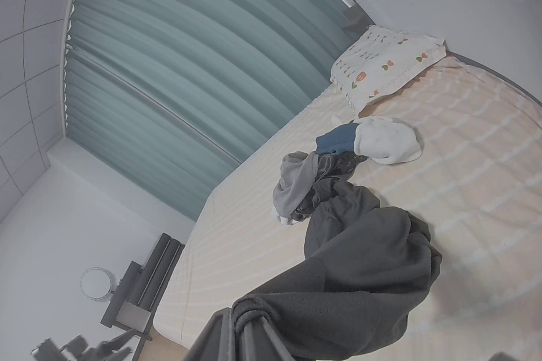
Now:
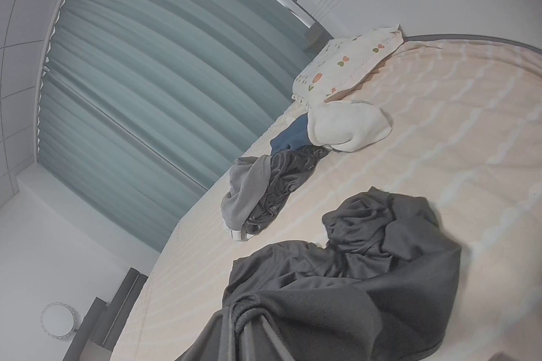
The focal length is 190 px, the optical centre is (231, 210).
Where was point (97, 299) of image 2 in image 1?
[132, 262]
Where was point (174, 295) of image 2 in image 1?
[221, 264]
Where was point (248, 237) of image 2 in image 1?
[293, 222]
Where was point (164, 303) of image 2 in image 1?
[211, 270]
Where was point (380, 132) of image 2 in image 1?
[411, 155]
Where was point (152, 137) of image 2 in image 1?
[185, 110]
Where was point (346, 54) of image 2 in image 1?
[390, 58]
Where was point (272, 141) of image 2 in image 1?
[317, 139]
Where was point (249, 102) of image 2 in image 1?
[284, 78]
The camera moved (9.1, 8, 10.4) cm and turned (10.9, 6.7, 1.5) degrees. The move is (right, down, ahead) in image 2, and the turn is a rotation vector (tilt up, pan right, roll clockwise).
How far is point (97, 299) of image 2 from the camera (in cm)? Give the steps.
Match in image 1: (132, 262)
Lens distortion: too large to triangulate
Depth by eye ≈ 207.9 cm
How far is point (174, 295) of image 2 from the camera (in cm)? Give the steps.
Match in image 1: (221, 264)
Lens distortion: too large to triangulate
Depth by eye ≈ 71.4 cm
